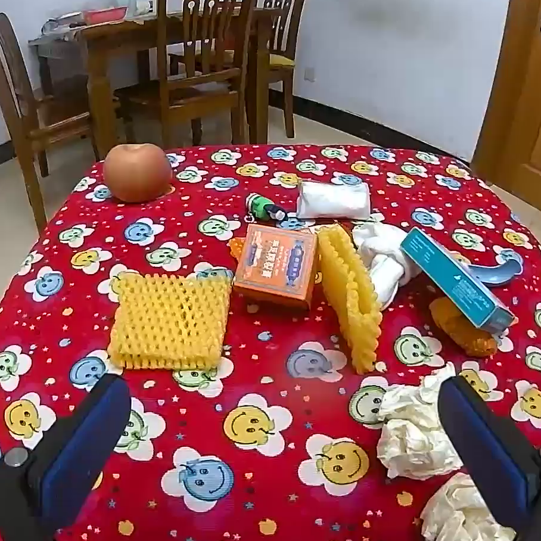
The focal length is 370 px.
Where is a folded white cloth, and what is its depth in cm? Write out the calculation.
Pixel: (332, 200)
Opposite edges: (297, 200), (370, 201)
Apparent size = √((370 - 297)² + (201 - 200)²) = 73 px
Physical size ≈ 7.0 cm
Depth = focal length · physical size / apparent size = 370 · 7.0 / 73 = 35.5 cm
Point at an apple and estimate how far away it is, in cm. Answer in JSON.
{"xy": [138, 172], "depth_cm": 34.7}
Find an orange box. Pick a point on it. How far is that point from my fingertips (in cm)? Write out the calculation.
Where the fingertips would meet: pixel (286, 367), depth ≈ 13.1 cm
Orange box: pixel (277, 266), depth ≈ 23.1 cm
Forward = object depth - fingertip depth = 23.1 - 13.1 = 10.0 cm
Right of the fingertips ≈ -0.6 cm
Down from the fingertips ≈ -3.9 cm
Straight-line distance = √(forward² + right² + down²) = √(10.0² + (-0.6)² + (-3.9)²) = 10.8 cm
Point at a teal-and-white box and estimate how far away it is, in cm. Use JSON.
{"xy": [456, 277], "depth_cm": 21.8}
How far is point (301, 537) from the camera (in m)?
0.146
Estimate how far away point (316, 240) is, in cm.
23.5
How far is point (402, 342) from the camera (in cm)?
24.2
